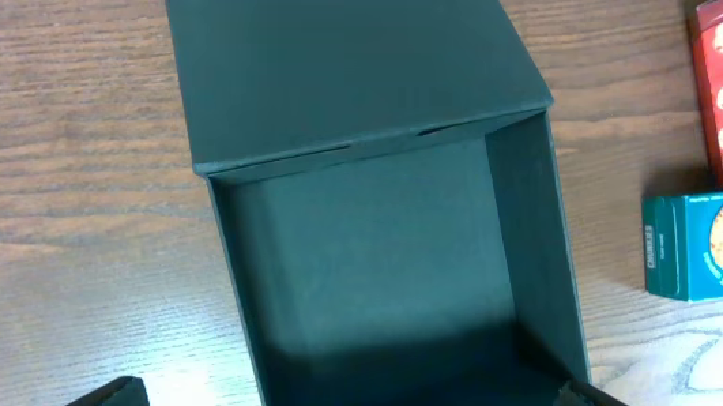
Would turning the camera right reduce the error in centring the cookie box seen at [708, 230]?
yes
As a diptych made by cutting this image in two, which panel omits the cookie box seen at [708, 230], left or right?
left
